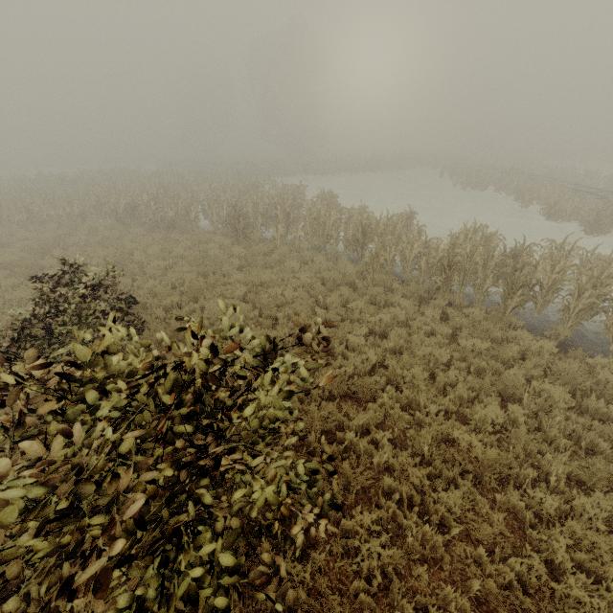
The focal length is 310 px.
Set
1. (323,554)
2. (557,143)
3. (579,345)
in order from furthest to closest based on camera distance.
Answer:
(557,143)
(579,345)
(323,554)

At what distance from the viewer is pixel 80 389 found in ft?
8.59

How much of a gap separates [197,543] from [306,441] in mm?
1396

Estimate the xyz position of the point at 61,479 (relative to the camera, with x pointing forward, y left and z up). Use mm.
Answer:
(2422, 1934, -1366)

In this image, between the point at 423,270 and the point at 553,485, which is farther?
the point at 423,270

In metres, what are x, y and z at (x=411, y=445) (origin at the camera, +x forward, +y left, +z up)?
(5.48, -1.87, -2.49)

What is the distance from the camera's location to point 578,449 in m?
5.34

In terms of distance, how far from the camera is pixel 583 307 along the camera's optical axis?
306 inches

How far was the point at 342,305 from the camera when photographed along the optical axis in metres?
9.76

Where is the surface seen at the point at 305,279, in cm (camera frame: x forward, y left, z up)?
(1072, 5, 95)

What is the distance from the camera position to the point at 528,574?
3.77 meters

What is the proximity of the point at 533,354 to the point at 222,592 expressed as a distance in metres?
7.57

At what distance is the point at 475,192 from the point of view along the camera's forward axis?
28.9 meters

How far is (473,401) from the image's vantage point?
633cm

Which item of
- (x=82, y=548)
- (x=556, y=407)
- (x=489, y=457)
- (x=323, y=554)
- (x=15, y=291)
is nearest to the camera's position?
(x=82, y=548)

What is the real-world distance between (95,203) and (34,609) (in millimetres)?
22941

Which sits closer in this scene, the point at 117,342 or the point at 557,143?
the point at 117,342

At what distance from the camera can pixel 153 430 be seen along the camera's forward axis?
2.27 metres

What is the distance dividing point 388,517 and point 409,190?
3134cm

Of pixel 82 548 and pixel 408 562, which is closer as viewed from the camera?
pixel 82 548
